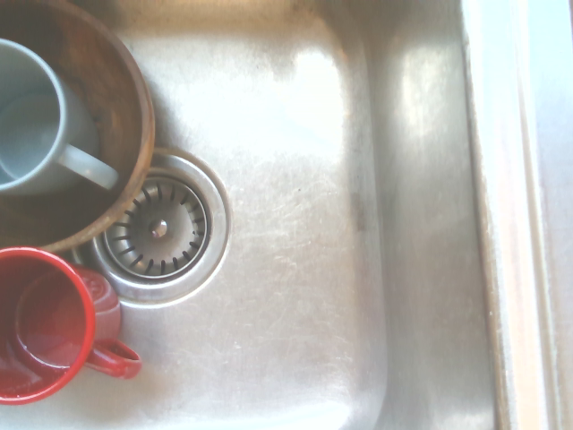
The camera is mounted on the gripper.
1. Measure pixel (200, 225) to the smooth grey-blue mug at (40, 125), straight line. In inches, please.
5 inches
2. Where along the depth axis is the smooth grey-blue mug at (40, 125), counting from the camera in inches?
15 inches
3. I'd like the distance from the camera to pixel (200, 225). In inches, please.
15 inches
